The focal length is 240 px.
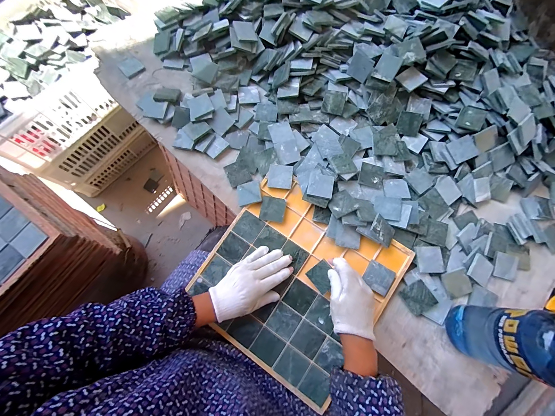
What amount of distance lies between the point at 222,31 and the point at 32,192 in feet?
1.759

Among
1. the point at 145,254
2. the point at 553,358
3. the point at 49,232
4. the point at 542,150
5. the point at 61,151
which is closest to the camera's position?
the point at 553,358

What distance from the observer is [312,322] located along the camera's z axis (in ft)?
1.405

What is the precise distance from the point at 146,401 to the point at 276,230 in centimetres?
30.8

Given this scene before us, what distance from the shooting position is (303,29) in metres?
0.529

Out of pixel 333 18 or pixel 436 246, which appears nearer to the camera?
pixel 436 246

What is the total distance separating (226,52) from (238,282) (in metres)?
0.517

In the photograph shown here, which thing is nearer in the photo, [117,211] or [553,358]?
[553,358]

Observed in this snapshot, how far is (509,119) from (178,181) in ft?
3.015

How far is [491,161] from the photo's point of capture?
1.653ft

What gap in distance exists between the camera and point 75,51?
2.168 ft

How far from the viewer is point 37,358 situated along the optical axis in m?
0.248

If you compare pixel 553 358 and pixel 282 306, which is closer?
pixel 553 358

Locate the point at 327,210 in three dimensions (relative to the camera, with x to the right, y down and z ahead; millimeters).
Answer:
(99, 6, 466)

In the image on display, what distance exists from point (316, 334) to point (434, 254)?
0.270m

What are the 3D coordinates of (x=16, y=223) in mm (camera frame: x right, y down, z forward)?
(-467, 28, 422)

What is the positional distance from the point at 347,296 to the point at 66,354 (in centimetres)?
35.8

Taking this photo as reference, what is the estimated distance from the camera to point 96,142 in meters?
0.739

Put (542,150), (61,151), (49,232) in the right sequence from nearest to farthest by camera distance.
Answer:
(49,232) → (542,150) → (61,151)

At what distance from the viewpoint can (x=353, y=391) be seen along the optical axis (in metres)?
0.302

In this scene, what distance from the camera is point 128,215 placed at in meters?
0.926

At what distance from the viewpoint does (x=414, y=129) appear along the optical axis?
0.534m

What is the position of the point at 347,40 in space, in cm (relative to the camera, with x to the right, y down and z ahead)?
(16.2, -38.6, 54.1)
